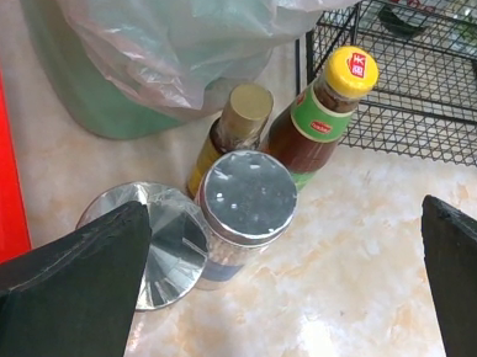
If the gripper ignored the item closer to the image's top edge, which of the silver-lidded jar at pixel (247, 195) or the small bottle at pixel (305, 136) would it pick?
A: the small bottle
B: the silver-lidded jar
B
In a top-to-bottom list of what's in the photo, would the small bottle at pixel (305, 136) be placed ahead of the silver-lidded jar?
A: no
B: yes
B
